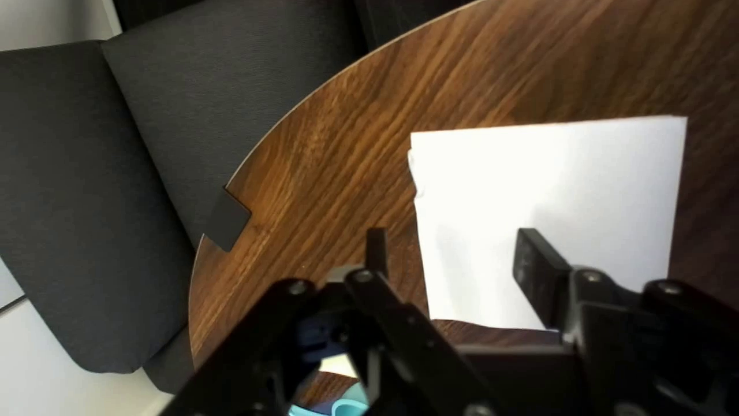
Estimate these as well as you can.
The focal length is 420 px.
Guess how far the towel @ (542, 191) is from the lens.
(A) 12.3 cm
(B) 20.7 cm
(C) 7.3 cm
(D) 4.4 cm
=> B
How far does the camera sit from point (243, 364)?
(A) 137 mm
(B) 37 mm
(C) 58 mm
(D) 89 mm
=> D
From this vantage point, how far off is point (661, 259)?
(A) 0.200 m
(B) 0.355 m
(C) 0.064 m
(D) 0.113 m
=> A
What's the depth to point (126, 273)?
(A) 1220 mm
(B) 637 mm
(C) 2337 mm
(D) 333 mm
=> A
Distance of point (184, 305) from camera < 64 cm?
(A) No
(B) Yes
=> A
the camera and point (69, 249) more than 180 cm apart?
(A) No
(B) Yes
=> A
